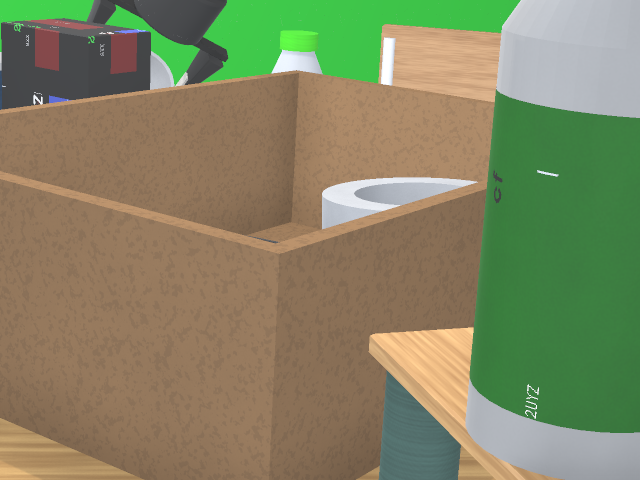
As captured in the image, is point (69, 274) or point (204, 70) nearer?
point (69, 274)

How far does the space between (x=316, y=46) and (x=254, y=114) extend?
0.099m

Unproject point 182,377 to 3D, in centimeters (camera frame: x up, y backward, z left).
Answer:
(-5.8, -53.5, 5.8)

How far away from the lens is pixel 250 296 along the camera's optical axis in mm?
504

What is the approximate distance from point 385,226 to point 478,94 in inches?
97.81

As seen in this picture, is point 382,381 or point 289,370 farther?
point 382,381

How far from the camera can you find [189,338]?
0.529 m

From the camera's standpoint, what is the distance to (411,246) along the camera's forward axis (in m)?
0.571

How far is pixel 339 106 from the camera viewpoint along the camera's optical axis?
3.088 ft

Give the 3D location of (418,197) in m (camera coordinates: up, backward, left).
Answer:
(0.027, -0.792, -0.062)

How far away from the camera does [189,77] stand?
1172 millimetres

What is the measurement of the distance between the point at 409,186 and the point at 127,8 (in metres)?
0.428

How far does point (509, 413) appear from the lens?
346 millimetres

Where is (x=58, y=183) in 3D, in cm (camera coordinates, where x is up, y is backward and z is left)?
(3.5, -78.3, 16.2)

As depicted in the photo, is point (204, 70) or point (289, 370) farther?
point (204, 70)

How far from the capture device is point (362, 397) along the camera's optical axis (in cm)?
56.3

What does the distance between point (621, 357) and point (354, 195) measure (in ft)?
1.397

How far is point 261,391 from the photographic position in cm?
51.0

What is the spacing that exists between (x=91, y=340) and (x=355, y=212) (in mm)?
200

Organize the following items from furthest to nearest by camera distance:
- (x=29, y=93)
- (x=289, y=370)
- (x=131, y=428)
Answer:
(x=29, y=93) → (x=131, y=428) → (x=289, y=370)

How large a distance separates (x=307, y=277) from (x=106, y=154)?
0.337 metres

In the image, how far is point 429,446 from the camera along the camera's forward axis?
0.433m

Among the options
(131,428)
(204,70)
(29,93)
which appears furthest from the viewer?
(204,70)
